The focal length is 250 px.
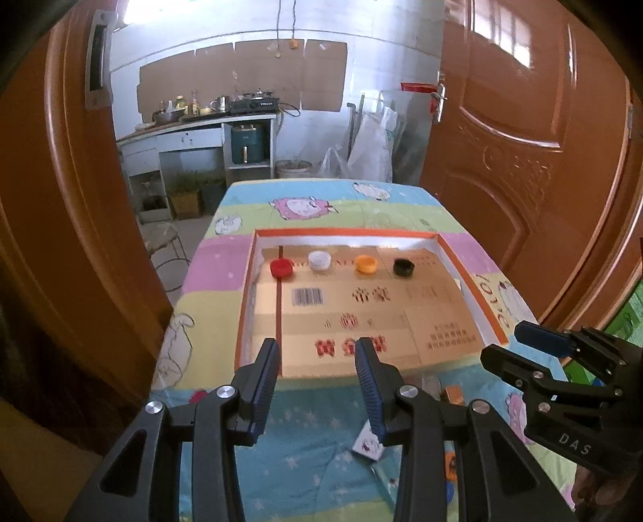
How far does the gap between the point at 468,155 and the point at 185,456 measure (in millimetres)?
1044

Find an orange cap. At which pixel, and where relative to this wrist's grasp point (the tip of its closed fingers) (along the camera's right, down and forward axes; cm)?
(367, 264), offset (6.7, -5.9, 21.4)

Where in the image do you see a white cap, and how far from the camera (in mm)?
[318,260], 333 mm

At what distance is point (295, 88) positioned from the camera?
151.6 cm

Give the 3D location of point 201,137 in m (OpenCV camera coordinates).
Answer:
(-0.770, -0.929, 1.273)

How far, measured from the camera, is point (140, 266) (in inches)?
8.05

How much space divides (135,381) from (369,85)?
228.2 cm

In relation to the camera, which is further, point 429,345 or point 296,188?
point 296,188

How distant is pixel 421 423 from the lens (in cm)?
6.1

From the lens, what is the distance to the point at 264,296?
0.953 ft

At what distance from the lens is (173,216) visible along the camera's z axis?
1.634 m

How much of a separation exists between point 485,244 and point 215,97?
209.9cm

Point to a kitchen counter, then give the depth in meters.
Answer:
(193,125), 1.185 meters

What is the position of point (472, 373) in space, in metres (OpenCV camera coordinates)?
(0.173, 0.105, 0.227)

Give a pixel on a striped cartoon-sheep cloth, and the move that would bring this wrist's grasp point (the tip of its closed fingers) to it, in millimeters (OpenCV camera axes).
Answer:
(322, 201), offset (6, -202, 375)

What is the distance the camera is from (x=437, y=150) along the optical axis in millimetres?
867

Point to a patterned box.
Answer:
[367, 442]

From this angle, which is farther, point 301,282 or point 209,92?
point 209,92

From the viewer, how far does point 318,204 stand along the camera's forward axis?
19.44 inches

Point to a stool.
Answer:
(163,241)

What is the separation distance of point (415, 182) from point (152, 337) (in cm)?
159.6

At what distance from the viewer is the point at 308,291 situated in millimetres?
299

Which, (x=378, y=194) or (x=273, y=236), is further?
(x=378, y=194)
